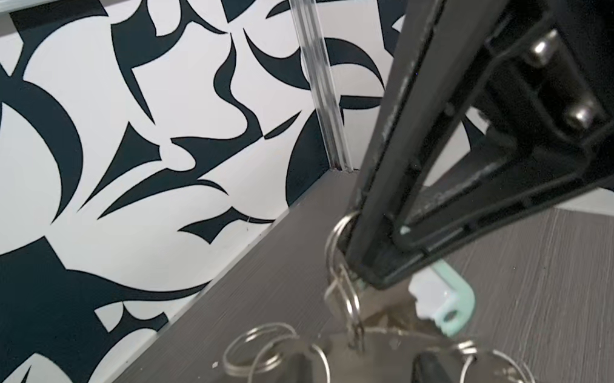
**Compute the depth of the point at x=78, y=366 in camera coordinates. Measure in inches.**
The camera is 21.8 in from the point at x=78, y=366.

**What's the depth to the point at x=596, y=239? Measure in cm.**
I'd estimate 48.7 cm.

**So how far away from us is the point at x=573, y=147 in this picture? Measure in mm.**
About 95 mm from the camera.

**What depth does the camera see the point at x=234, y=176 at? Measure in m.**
Roughly 0.691 m.

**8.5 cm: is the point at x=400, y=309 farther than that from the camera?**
Yes

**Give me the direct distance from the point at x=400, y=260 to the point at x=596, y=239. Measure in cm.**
51.5 cm

